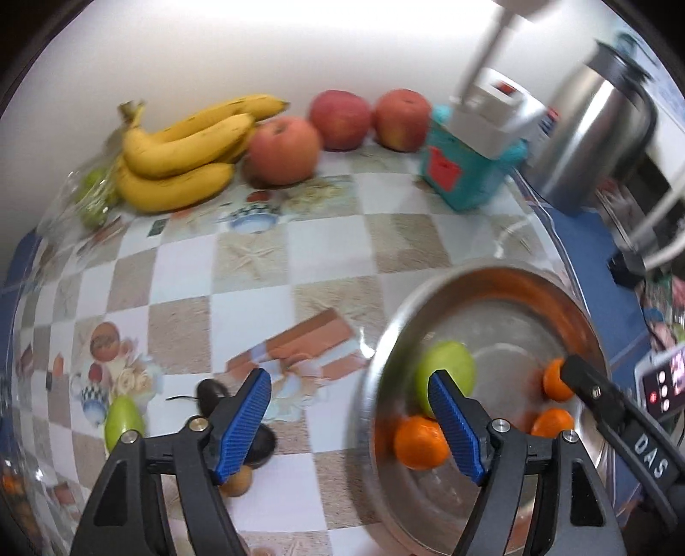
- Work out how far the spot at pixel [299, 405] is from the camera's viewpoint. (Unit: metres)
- 0.165 m.
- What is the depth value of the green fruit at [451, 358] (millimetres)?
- 150 mm.
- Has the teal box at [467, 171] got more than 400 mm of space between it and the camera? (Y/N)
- N.
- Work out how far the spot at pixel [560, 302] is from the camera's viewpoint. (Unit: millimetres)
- 176 mm.
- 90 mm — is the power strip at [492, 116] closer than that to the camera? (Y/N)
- N.
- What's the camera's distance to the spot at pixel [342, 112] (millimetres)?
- 225 mm.
